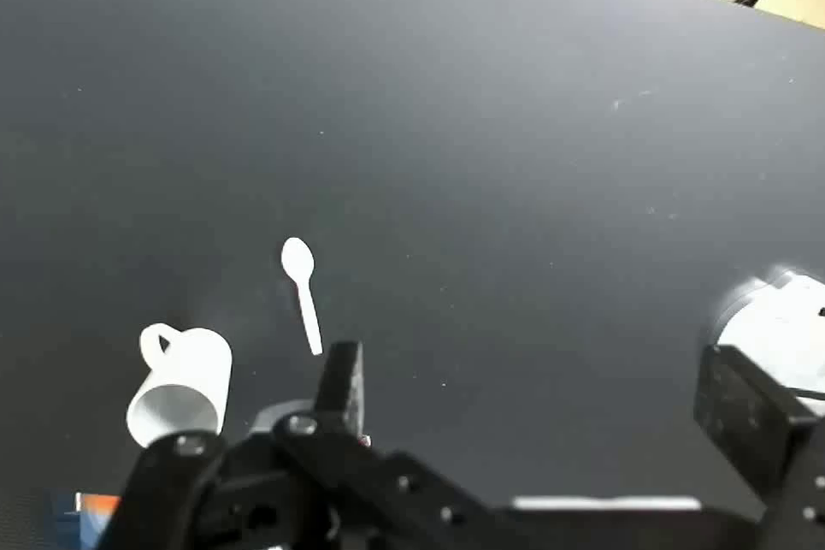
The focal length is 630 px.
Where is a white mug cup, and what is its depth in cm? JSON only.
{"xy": [179, 401], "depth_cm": 67.2}
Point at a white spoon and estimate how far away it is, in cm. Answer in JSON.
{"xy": [297, 257], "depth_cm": 66.1}
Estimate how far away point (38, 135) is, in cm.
59.2
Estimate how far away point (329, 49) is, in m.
0.596
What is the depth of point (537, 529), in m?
0.092
